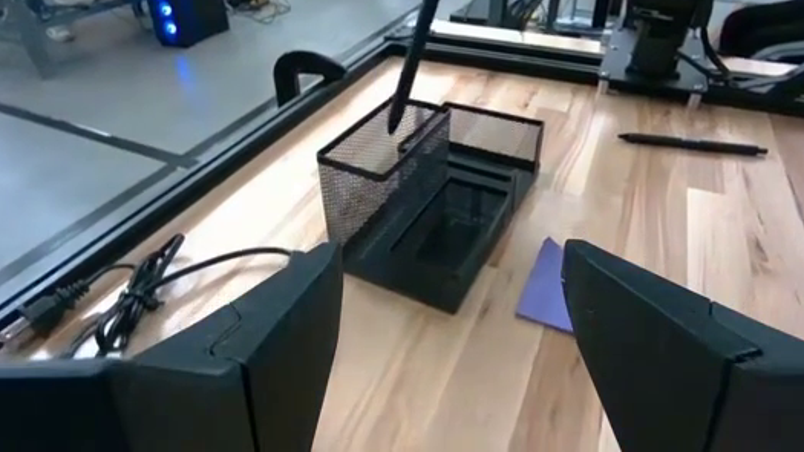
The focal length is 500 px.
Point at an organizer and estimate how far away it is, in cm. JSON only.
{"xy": [424, 186], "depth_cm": 40.3}
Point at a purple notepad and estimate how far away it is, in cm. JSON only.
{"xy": [541, 301], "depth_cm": 35.5}
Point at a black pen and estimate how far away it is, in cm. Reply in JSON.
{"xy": [748, 150], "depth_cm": 50.8}
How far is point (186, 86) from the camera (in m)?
2.765
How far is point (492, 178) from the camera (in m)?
0.409
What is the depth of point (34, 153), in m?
2.192
